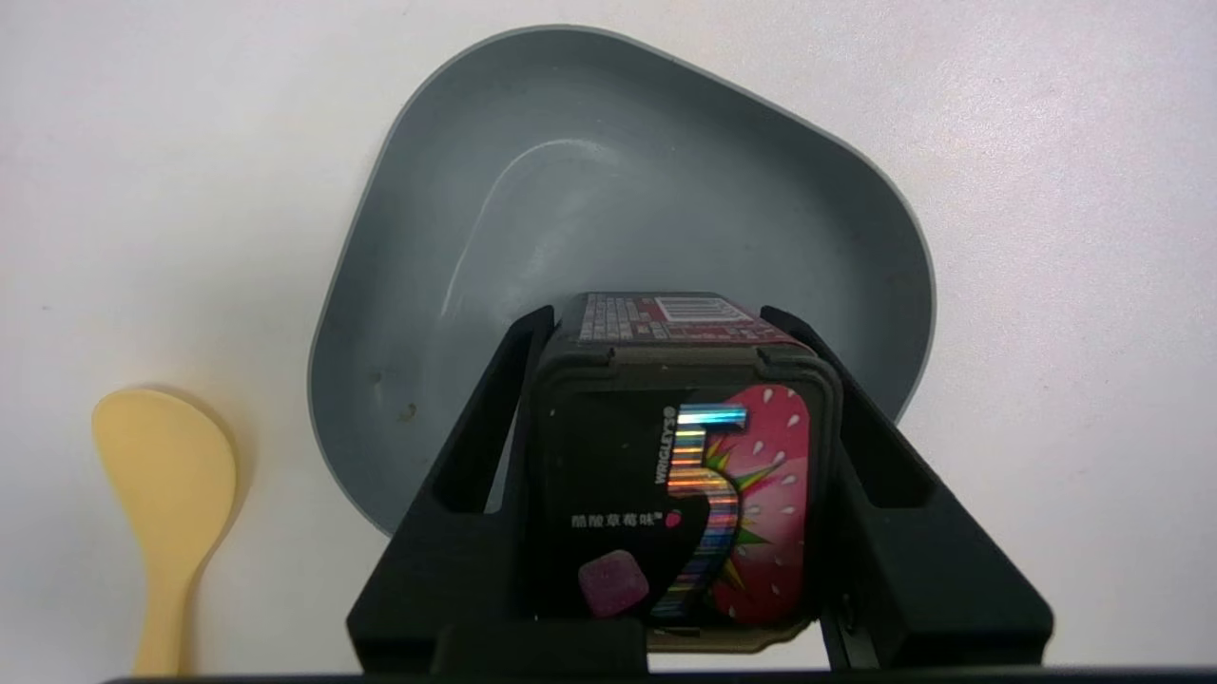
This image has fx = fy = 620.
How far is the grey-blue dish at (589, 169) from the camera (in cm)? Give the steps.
Physical span ≈ 13.3 cm
Opposite edges: (323, 310), (887, 181)
Span in the image = √((887 − 323)² + (310 − 181)²) = 579 px
Distance from the camera = focal length × physical span / span in the image = 620 × 13.3 / 579 = 14.2 cm
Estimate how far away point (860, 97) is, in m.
0.153
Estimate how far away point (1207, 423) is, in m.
0.161
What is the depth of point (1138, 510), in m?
0.166
